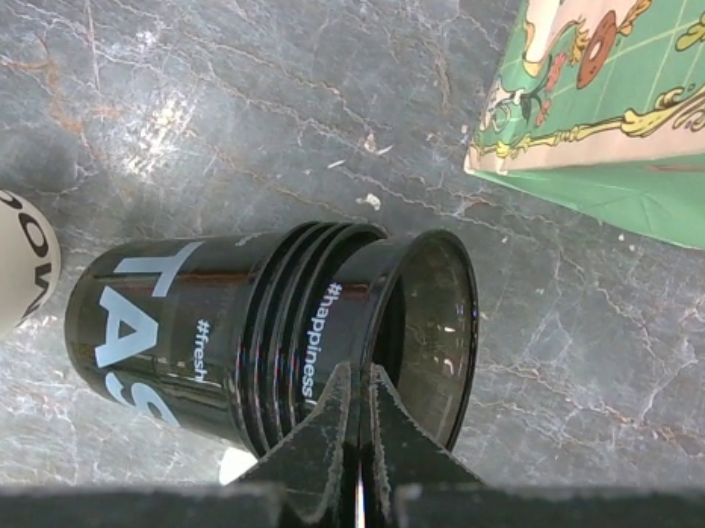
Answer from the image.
**Question:** Please tell me the depth of the tipped black cup at pixel (177, 341) as seen from the camera.
**Answer:** Depth: 0.188 meters.

**Question:** I want to know how far point (141, 49) is from the camera.
**Answer:** Looks like 0.258 meters.

**Question:** Estimate how far from the lens point (454, 360) is.
**Answer:** Somewhere near 0.213 meters.

**Question:** Compute the depth difference, point (596, 369) minus point (513, 83).
**Answer:** That's about 0.060 meters.

